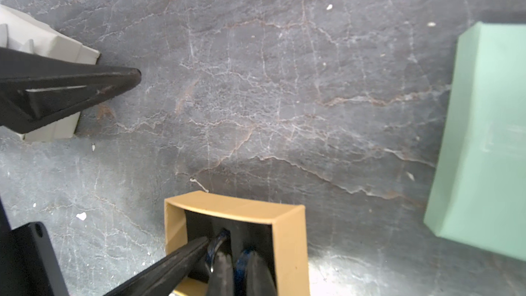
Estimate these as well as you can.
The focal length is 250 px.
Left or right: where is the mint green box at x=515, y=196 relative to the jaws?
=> Right.
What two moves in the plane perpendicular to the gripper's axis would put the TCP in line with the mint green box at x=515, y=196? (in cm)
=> Right: 10.0 cm / up: 2.7 cm.
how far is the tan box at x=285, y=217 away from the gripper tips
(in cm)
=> 2.4 cm.
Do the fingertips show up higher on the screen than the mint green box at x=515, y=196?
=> No.
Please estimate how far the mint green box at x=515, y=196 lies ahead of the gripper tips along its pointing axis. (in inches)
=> 0.3 in.
